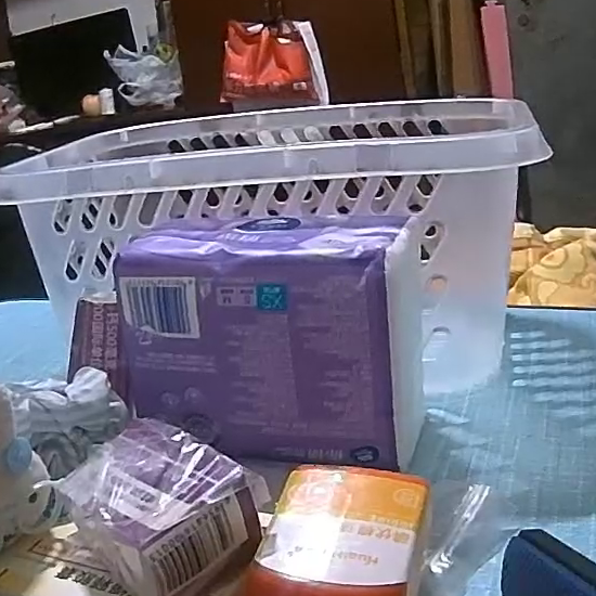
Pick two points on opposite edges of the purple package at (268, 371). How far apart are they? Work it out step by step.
Real size ≈ 10.1 cm
Edges: (268, 219), (268, 458)
Size in pixels = 458 − 219 = 239 px
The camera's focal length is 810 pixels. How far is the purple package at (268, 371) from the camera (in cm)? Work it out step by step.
Distance from the camera = focal length × real size ÷ size in pixels = 810 × 10.1 ÷ 239 = 34.2 cm
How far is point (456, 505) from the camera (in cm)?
30.7
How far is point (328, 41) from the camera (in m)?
2.494
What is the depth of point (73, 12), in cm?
329.2
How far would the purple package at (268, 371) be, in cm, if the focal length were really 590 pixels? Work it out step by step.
Distance from the camera = focal length × real size ÷ size in pixels = 590 × 10.1 ÷ 239 = 24.9 cm
